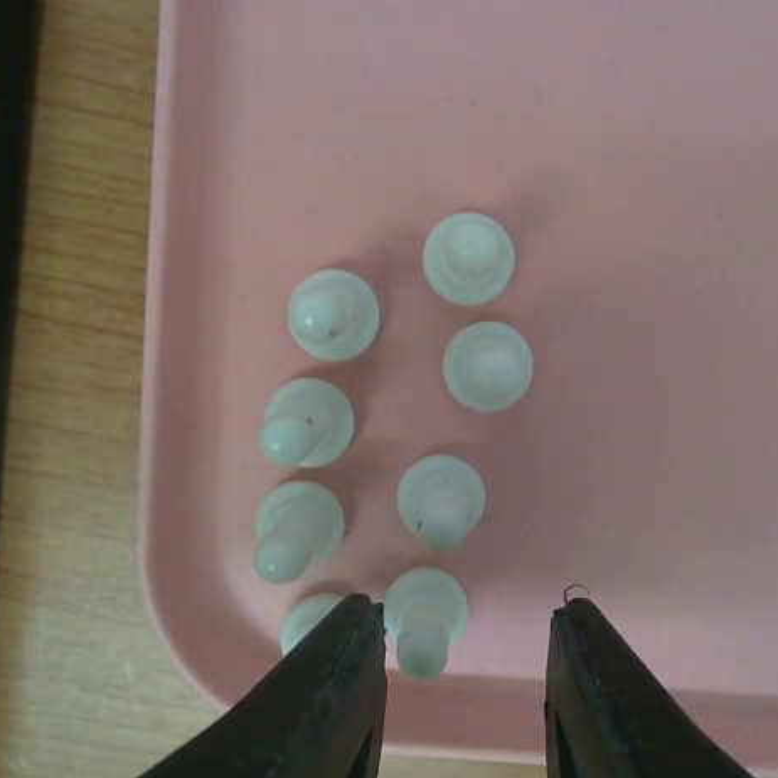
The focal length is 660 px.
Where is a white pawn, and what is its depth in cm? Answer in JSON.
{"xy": [426, 608], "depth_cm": 11.7}
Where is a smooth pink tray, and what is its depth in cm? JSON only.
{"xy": [748, 192], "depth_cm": 11.8}
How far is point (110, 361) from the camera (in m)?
0.120
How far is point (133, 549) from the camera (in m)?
0.124
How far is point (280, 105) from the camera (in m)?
0.114
